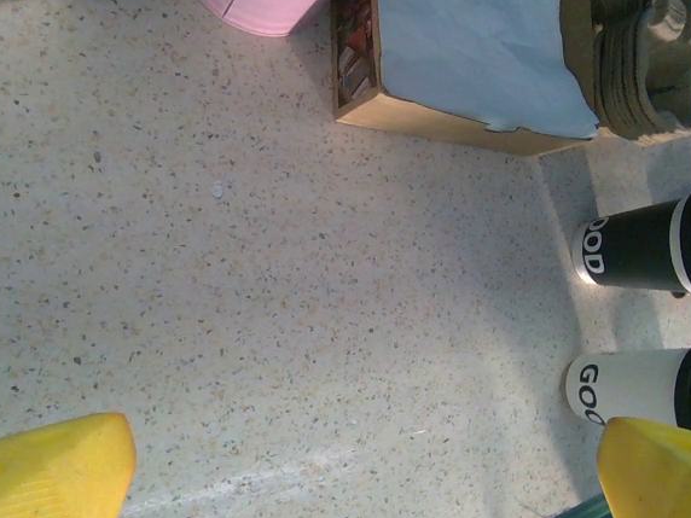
the black cup near 648,248 distance from the white paper cup near 629,384 (centimeters) = 11.2
the black cup near 648,248 depth (centimeters) = 37.6
measured depth of the point at 210,508 (centimeters) = 26.6
distance to the white paper cup near 629,384 minus distance to the point at 239,316 (centimeters) = 7.7
depth of the point at 536,464 (centimeters) = 40.5
closest to lens, the point at 373,207 or the point at 592,234 = point at 373,207
d(the point at 592,234, the point at 210,508) (centimeters) = 38.4
